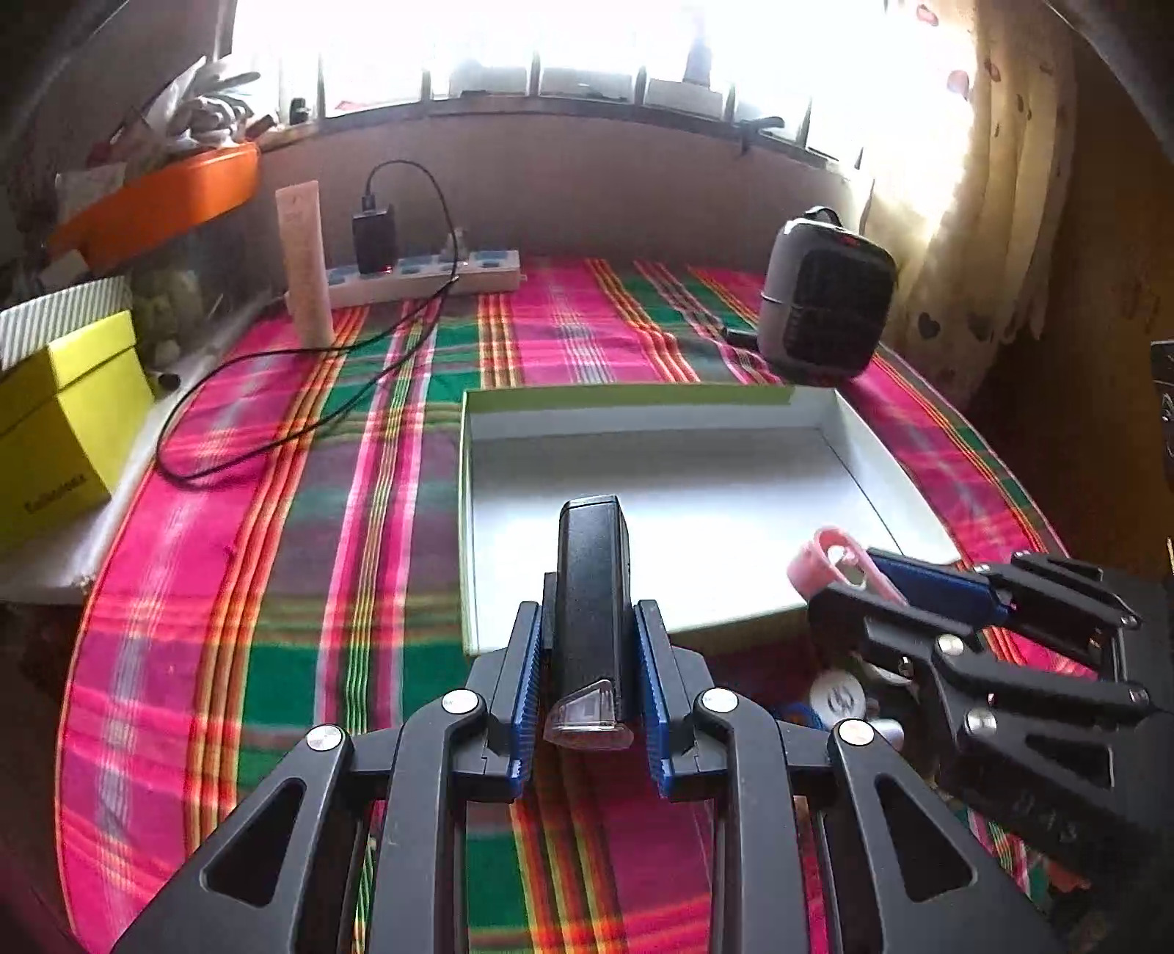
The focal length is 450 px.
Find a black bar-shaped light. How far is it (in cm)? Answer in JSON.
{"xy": [593, 647], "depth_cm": 10.2}
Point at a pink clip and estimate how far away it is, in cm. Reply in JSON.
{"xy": [813, 568], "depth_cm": 12.6}
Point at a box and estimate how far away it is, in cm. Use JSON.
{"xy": [723, 478], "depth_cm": 24.9}
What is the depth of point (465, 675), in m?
0.162
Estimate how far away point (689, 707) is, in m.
0.077
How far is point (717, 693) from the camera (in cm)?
8.0
